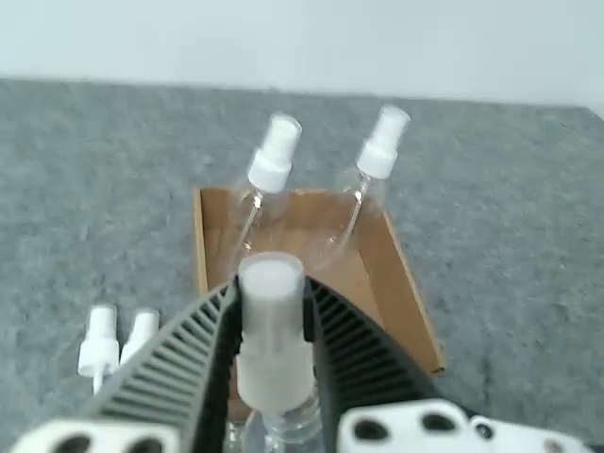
Work out how far pixel (35, 187) is from the camera's viewpoint. Give it in centimetres.
Answer:
35.8
So which is further, pixel (3, 409) or pixel (152, 381)?
Answer:
pixel (3, 409)
hey which is further back, pixel (440, 75) or pixel (260, 192)
Answer:
pixel (440, 75)
Where along the depth axis is pixel (8, 361), counting from the camera (centimetres)?
Answer:
27.1
Tell me the distance from the viewpoint to pixel (364, 130). Give it in centimetres.
Answer:
51.8
Between pixel (35, 187) and pixel (8, 361), how far is it (centimetres)?
Answer:
15.2
